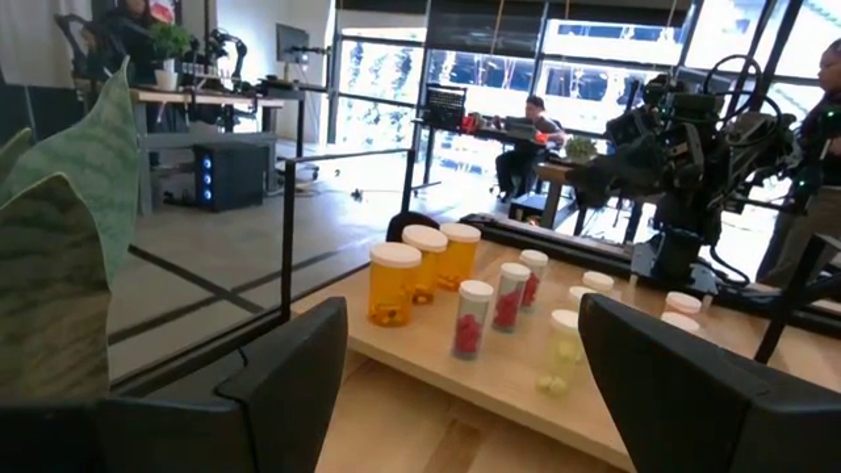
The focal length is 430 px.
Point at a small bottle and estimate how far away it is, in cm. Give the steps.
Location: (475, 289)
Edge pixels: (463, 357), (478, 281)
Span in the image = √((478 - 463)² + (357 - 281)²) = 77 px
Actual span ≈ 6.2 cm
Depth = focal length × actual span / span in the image = 430 × 6.2 / 77 = 34.6 cm
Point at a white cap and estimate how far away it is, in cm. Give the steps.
Location: (422, 235)
Edge pixels: (403, 231), (445, 245)
Span in the image = √((445 - 403)² + (245 - 231)²) = 44 px
Actual span ≈ 4.6 cm
Depth = focal length × actual span / span in the image = 430 × 4.6 / 44 = 45.0 cm
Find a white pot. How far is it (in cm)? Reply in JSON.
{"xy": [167, 78], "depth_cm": 234.8}
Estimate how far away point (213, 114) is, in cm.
287.1
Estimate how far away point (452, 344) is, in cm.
34.1
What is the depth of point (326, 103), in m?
3.593
